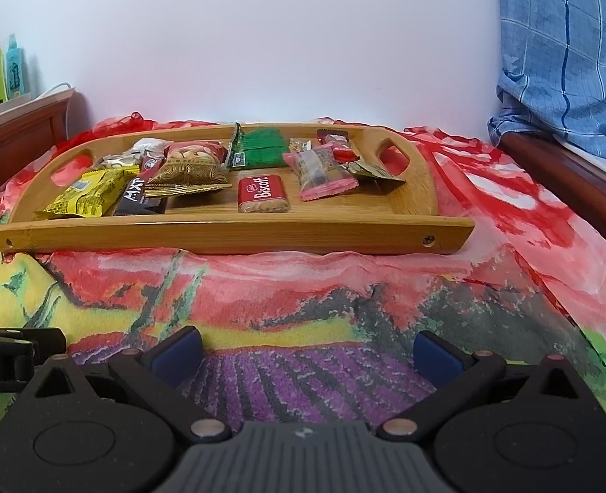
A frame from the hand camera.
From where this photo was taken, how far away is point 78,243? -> About 19.2 centimeters from the camera.
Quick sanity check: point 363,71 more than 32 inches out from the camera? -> No.
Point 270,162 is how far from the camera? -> Approximately 30.3 centimeters.
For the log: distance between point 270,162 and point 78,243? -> My estimate is 18.5 centimeters.
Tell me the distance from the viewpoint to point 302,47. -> The camera is 56.3 centimeters from point 302,47.
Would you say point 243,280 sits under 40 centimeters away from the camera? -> Yes.
